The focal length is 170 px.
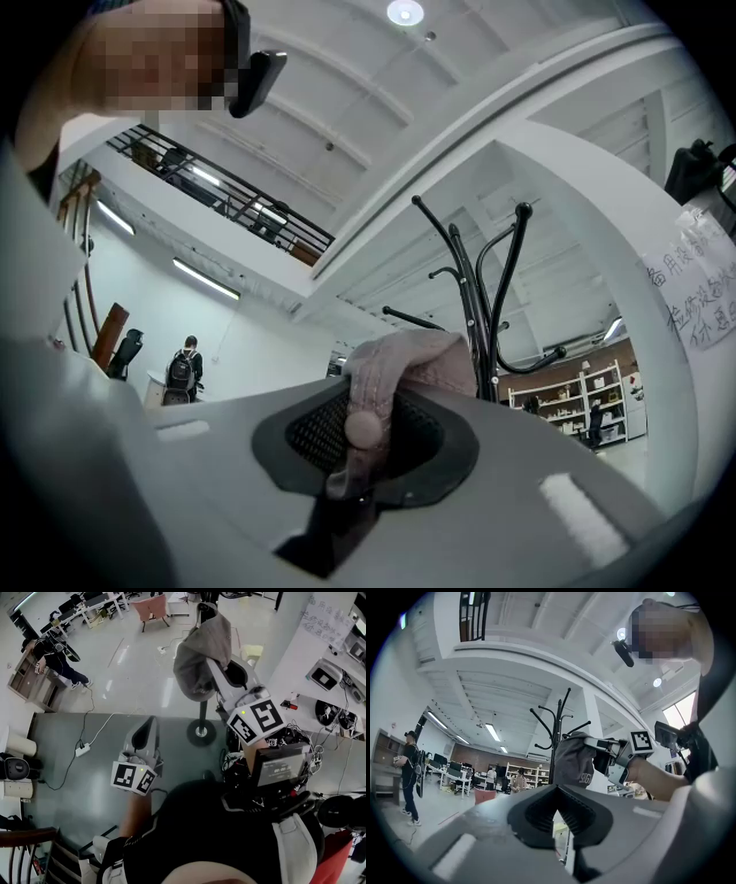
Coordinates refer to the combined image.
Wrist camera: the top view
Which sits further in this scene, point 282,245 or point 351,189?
point 351,189

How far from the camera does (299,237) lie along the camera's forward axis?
101.58 inches

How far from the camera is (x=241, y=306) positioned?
259.0 cm

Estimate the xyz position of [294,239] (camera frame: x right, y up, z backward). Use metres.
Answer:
(-1.237, 0.867, -2.663)

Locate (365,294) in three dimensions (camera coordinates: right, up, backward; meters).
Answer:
(-0.069, -0.033, -2.309)

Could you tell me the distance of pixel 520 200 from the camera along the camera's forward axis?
0.972 m

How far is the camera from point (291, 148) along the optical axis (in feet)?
10.257

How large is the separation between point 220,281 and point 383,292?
273.7 centimetres

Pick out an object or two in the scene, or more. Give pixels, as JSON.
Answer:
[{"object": "cap", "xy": [408, 351]}]

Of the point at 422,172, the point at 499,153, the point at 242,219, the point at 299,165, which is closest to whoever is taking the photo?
the point at 499,153

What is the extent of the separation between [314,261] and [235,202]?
68.85 inches

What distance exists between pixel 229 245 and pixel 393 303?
223.7 cm

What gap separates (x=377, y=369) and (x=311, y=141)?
464.8 cm

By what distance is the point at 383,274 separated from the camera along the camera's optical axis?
6.311 feet

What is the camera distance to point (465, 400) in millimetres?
72

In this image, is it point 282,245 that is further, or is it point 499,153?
point 282,245

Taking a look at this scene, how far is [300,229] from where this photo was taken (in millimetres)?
2619

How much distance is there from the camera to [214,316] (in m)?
2.277
